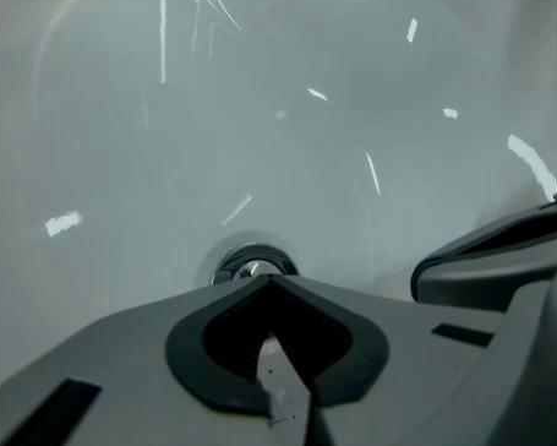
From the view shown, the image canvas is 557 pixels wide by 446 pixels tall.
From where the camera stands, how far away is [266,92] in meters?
0.153

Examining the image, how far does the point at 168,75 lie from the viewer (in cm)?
11.5

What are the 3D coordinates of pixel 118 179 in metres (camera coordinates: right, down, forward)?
(-0.101, -0.023, 0.091)

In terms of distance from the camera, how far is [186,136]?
0.384ft

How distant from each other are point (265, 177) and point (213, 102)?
0.265ft

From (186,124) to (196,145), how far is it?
20 millimetres

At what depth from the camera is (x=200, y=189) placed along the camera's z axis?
117 millimetres

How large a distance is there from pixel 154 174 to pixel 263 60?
0.541 feet

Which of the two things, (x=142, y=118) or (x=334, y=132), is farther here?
(x=334, y=132)

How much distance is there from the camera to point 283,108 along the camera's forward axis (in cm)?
15.8

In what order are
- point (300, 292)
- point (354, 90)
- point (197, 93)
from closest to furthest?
1. point (300, 292)
2. point (197, 93)
3. point (354, 90)

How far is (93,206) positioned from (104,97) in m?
0.088

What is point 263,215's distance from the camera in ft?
0.450

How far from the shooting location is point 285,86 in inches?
6.27

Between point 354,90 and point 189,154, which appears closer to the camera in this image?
point 189,154

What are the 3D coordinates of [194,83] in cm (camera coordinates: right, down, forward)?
(-7.5, -12.1, 12.5)

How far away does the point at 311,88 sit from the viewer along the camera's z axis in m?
0.165

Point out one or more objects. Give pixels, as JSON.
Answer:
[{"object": "stopper", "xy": [251, 265]}]
